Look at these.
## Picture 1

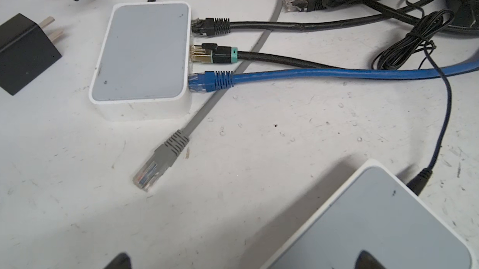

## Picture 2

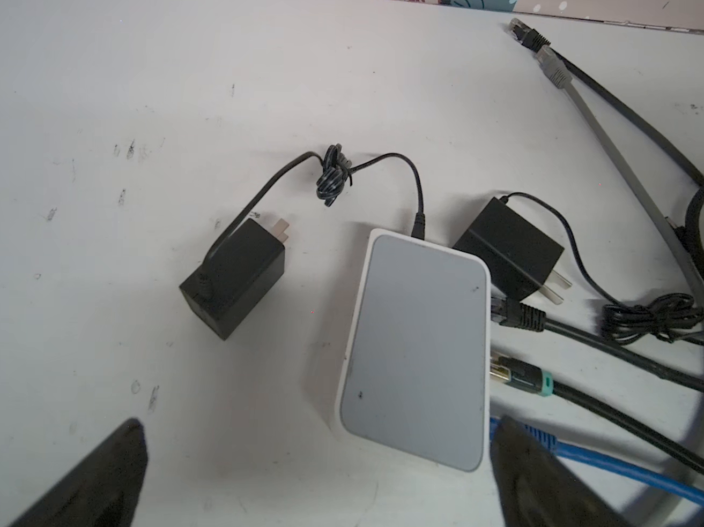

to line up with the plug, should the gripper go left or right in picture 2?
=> right
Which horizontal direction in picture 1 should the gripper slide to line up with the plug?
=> left
